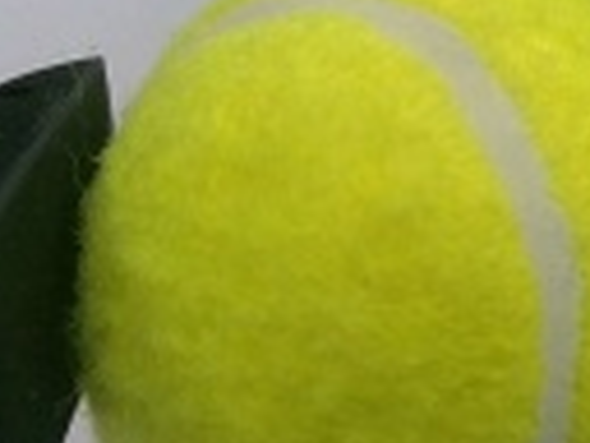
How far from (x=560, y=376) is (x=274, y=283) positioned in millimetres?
23

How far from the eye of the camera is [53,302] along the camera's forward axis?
9.3 cm

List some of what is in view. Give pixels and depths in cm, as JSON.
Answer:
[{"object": "ball", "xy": [477, 297], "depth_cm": 7.2}]

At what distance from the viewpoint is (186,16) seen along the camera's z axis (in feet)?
1.008

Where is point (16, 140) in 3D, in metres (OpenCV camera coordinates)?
(-0.025, -0.007, 0.092)

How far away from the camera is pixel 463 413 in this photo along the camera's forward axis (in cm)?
7.3

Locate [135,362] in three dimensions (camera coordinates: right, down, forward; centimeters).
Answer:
(-1.3, 1.2, 8.7)

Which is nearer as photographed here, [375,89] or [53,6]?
[375,89]

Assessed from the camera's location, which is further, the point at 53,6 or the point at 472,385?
the point at 53,6

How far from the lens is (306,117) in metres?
0.078

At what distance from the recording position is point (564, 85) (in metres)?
0.075

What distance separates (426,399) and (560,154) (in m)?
0.021

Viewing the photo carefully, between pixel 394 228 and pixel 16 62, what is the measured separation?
24.1cm

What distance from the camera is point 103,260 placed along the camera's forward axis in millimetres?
91

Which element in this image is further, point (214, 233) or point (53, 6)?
point (53, 6)

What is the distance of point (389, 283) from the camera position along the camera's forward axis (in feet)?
0.241

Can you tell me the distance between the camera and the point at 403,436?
74 mm
